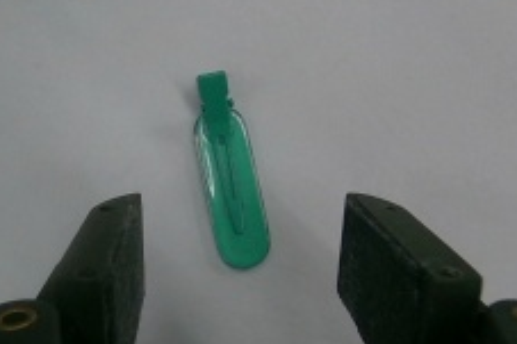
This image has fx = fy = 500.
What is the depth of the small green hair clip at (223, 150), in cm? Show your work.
Actual span ~ 5.3 cm
Opposite edges: (207, 72), (248, 266)
Span in pixels = sqrt((248 - 207)**2 + (266 - 72)**2) = 198 px
Distance from the camera = focal length * actual span / span in pixels = 500 * 5.3 / 198 = 13.4 cm
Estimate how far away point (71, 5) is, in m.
0.143
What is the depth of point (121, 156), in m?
0.141
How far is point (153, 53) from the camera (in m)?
0.142
